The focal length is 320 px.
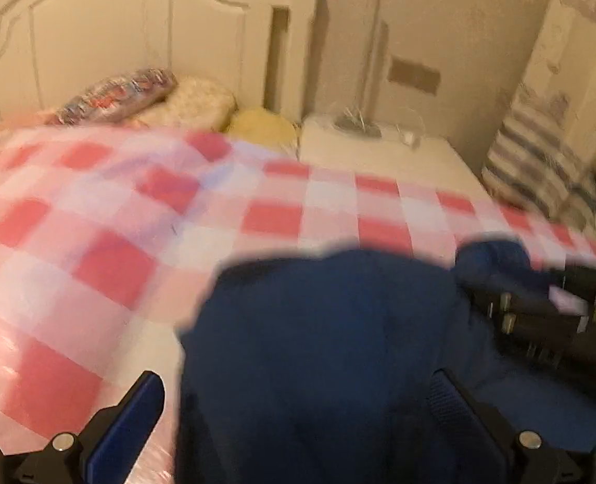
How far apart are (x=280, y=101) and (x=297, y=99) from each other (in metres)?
0.056

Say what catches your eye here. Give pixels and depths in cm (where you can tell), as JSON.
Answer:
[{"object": "red-and-white checked bed cover", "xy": [88, 253], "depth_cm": 21.1}, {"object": "large navy blue padded garment", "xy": [324, 409]}]

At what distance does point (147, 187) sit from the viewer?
28.7 centimetres

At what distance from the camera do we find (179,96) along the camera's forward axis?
79.1 centimetres

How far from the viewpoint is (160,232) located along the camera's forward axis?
267 millimetres

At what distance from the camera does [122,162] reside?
11.50 inches

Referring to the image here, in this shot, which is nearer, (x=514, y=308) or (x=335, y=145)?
(x=514, y=308)

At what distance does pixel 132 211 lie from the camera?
0.260 m

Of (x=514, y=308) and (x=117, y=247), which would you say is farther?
(x=117, y=247)

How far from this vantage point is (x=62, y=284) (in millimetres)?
182

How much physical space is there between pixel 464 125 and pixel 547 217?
497 mm

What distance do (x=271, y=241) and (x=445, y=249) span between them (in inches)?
7.25

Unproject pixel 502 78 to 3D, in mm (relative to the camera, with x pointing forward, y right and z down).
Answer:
(872, 719, -615)

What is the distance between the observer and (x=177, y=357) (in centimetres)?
19.4

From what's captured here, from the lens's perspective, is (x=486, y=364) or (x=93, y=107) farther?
(x=93, y=107)

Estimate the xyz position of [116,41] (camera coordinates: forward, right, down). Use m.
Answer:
(0.812, -0.607, -0.714)

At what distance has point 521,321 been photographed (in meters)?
0.155

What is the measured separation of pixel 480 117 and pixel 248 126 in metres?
0.824
